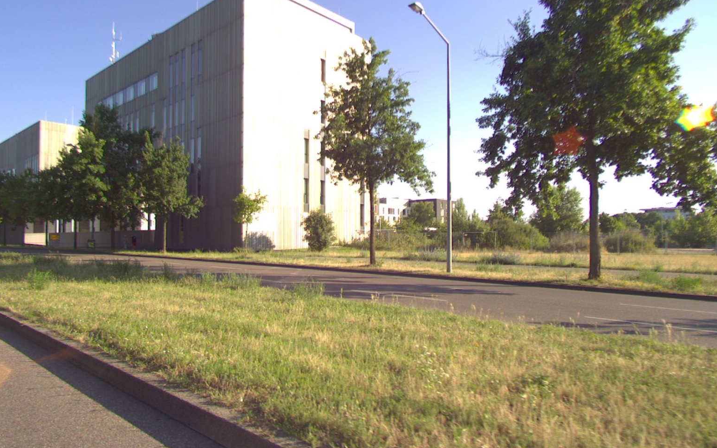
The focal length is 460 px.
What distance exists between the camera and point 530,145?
1734cm

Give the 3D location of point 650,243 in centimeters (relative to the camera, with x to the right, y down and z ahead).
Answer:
(3010, 197, 4978)

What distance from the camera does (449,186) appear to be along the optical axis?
19550mm

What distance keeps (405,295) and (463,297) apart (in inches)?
61.5

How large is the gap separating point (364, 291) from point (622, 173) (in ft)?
32.4

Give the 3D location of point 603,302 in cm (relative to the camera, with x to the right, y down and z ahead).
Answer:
(629, 197, 1233)

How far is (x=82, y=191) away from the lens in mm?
39490

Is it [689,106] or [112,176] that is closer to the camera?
[689,106]

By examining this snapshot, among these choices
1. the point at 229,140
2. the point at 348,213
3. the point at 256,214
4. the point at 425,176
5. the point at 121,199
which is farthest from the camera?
the point at 348,213

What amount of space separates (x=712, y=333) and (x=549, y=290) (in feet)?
24.9

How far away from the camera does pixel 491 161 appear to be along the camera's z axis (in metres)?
18.8

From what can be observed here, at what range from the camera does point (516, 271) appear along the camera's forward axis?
21.0m

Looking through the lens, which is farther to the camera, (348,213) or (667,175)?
(348,213)

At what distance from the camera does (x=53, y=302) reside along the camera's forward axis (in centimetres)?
843

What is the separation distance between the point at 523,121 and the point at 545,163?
185 centimetres

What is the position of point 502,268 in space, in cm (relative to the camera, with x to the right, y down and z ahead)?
(628, 187, 2064)

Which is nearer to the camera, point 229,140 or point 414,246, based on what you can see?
point 229,140

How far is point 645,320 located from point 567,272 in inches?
503

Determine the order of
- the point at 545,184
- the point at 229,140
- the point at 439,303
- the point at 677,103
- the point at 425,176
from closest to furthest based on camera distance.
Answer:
the point at 439,303
the point at 677,103
the point at 545,184
the point at 425,176
the point at 229,140

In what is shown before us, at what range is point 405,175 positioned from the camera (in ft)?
65.1

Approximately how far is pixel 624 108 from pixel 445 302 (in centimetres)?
747

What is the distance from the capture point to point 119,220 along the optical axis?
46.1m

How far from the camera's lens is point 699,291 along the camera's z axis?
13682 mm
